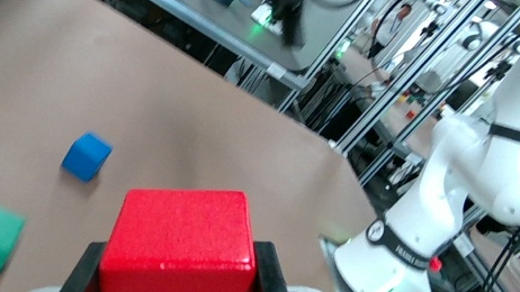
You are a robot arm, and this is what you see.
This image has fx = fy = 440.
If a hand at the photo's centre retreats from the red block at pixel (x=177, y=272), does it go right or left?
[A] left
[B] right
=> B
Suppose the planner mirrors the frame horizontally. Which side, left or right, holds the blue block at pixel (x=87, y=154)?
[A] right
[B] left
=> A
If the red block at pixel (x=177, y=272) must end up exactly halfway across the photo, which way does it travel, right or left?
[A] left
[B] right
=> B
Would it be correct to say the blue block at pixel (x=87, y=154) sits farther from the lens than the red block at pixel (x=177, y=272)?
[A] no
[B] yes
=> B
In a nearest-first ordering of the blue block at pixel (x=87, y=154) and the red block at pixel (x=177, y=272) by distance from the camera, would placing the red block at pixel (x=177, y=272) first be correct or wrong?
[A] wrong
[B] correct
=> B
